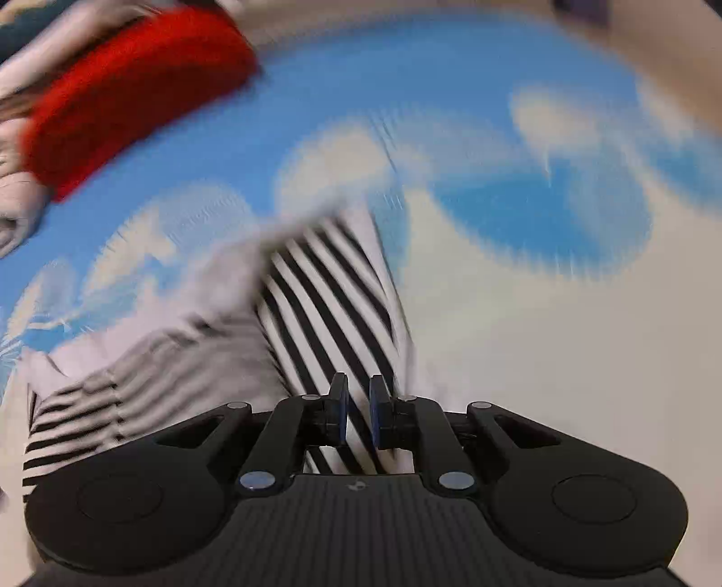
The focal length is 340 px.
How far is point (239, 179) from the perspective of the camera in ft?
1.27

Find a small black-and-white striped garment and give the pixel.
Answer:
[316,294]

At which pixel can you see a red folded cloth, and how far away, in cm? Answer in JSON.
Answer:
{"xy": [136, 90], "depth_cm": 43.5}

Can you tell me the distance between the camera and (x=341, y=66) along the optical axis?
0.55 m

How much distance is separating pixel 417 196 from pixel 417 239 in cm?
5.6

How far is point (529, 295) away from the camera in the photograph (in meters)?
0.23

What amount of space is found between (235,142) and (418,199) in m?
0.32

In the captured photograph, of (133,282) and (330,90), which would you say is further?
(330,90)

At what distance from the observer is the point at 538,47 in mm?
502

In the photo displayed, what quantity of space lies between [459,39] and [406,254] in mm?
642

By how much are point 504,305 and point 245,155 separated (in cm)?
38.2

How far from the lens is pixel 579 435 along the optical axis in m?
0.17

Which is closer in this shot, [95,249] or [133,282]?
[133,282]

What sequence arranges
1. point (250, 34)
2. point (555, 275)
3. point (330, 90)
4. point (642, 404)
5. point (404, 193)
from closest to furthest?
point (642, 404), point (555, 275), point (404, 193), point (330, 90), point (250, 34)

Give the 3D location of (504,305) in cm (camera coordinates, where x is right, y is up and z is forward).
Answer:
(10.6, 0.0, 23.0)

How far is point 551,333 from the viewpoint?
0.21 meters

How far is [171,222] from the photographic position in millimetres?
373

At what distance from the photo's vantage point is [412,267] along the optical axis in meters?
0.27

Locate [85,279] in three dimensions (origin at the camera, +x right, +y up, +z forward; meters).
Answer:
(-0.384, 0.035, 0.361)
